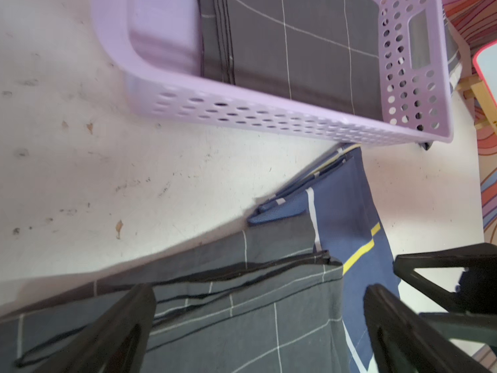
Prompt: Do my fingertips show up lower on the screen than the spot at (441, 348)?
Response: no

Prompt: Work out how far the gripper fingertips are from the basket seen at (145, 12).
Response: 7.5 in

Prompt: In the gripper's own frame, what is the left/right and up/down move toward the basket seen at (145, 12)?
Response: left: 3.2 in and up: 4.4 in

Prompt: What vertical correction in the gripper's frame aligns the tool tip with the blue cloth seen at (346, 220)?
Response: down: 2.9 in

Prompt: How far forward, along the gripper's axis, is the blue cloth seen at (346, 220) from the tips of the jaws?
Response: 5.6 in

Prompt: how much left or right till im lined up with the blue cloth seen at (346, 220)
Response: right: 4.0 in

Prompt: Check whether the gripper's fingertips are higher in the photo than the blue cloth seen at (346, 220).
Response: no

